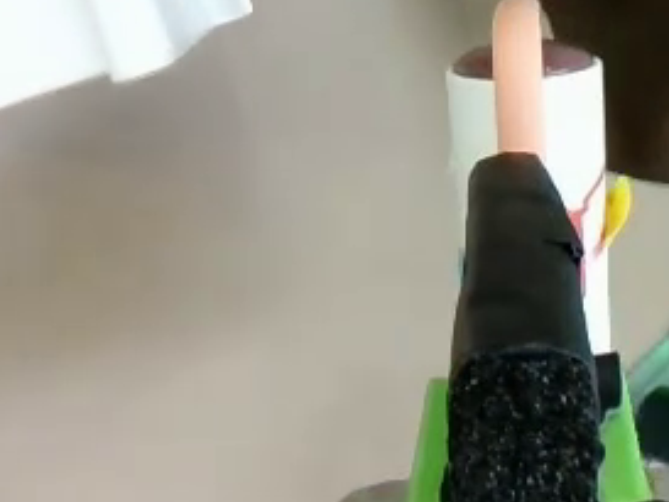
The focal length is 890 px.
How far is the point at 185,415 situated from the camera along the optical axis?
43.2 cm

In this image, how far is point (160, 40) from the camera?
0.303 meters

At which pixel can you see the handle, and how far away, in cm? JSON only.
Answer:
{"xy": [518, 277], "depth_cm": 13.0}

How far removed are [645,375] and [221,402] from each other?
567 millimetres

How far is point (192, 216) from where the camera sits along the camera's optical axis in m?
0.420

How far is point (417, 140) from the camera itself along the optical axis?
488mm

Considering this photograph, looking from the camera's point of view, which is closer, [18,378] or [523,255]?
[523,255]

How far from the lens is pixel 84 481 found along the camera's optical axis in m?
0.406

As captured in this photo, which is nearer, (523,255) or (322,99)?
(523,255)

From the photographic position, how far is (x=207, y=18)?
1.144 ft

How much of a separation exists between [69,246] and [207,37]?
11.6 cm

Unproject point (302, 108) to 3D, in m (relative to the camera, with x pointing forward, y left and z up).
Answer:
(0.445, 0.017, 0.071)

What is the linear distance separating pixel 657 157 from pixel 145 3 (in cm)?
25.6

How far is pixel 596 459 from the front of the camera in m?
0.107

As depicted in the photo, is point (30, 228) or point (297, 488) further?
point (297, 488)

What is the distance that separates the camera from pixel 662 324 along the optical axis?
64.6cm

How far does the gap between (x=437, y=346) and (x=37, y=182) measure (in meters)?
0.251

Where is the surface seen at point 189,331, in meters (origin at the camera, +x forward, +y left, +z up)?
(0.428, 0.070, -0.040)
